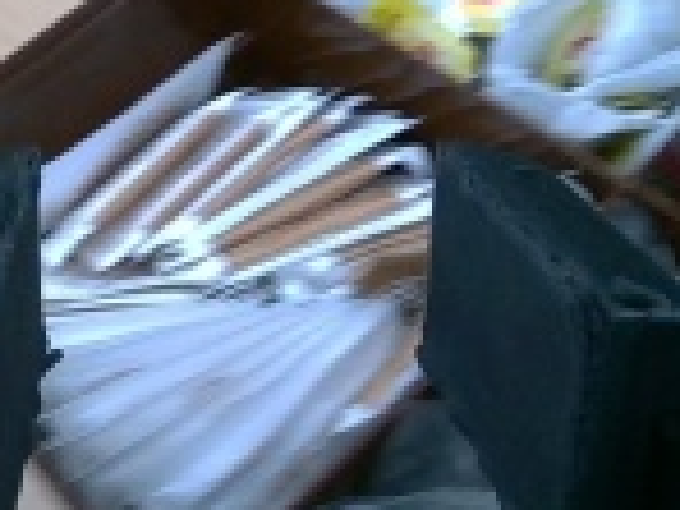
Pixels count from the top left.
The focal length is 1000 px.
Question: Could you estimate how far the white sachets at column 264, row 291 is from the camera, in centimetres?
Answer: 21 centimetres

Question: How far do you reckon the spot at pixel column 576, row 493 is from the white sachets at column 264, row 291, in centimetres?
Answer: 13 centimetres

Question: Is the spot at pixel column 250, row 379 more distant from the camera than 11 centimetres?
Answer: yes

